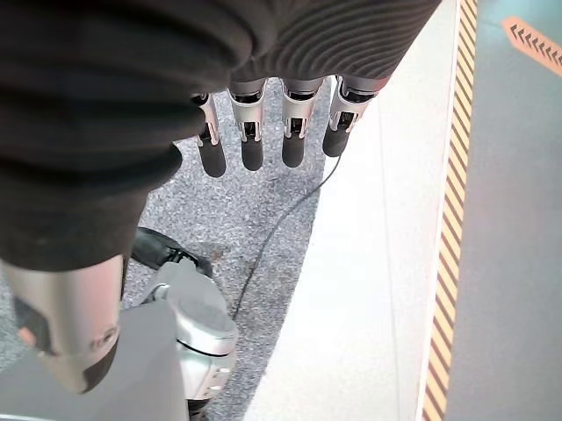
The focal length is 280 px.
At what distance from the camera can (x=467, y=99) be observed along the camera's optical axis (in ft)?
3.141

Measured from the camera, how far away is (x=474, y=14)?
3.457 feet

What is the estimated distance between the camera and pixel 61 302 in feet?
0.174

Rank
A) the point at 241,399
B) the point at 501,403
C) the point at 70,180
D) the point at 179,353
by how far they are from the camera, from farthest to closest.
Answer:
the point at 501,403, the point at 241,399, the point at 179,353, the point at 70,180

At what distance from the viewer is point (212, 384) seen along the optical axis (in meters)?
0.268

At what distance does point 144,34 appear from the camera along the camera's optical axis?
42 millimetres

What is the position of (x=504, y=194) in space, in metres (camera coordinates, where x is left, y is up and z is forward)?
(-0.796, 0.109, 0.933)

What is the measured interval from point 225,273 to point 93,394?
1.591ft

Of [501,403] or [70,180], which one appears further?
[501,403]

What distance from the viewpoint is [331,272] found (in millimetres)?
699

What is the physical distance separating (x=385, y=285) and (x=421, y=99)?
0.613 metres

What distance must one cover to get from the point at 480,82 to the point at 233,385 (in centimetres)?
127.5

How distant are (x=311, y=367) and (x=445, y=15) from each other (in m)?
1.279

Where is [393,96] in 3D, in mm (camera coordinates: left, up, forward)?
(-385, 403, 852)

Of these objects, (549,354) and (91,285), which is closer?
(91,285)

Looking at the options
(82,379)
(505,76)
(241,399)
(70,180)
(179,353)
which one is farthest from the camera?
(505,76)

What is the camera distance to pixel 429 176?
2.786ft

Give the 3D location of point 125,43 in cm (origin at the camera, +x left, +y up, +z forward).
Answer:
(2.2, 2.7, 4.1)

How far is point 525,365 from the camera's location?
0.860 metres

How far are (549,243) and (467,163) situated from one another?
16.89 inches

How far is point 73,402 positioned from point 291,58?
0.161 m

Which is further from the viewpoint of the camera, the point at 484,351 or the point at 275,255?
the point at 484,351

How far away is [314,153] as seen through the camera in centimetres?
72.4
